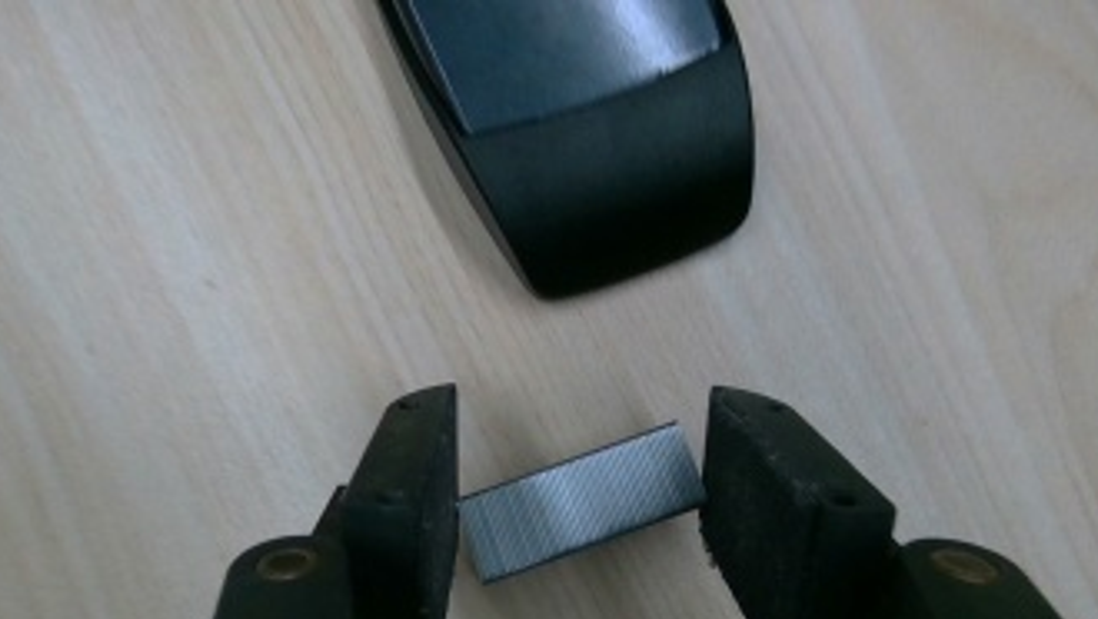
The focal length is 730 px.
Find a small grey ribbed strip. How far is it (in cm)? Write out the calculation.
Pixel: (603, 494)
Edges: (470, 542), (693, 462)
Apparent size = √((693 - 470)² + (542 - 462)²) = 237 px
Real size ≈ 2.9 cm
Distance = focal length · real size / apparent size = 730 · 2.9 / 237 = 8.9 cm
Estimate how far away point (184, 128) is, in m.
0.12
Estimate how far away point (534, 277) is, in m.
0.11
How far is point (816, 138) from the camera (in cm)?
12.5
